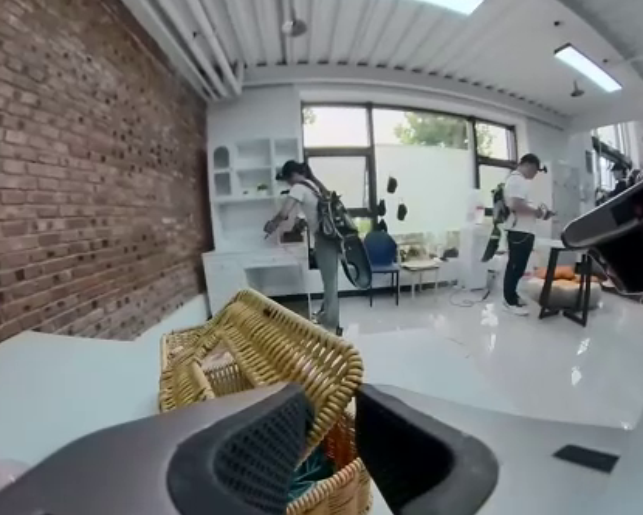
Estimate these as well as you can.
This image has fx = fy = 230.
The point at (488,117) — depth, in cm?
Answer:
283 cm
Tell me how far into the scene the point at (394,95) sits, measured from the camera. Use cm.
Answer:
256 cm
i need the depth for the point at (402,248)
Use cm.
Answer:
299 cm
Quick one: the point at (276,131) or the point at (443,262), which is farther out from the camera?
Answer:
the point at (443,262)
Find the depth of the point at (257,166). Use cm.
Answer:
228 cm
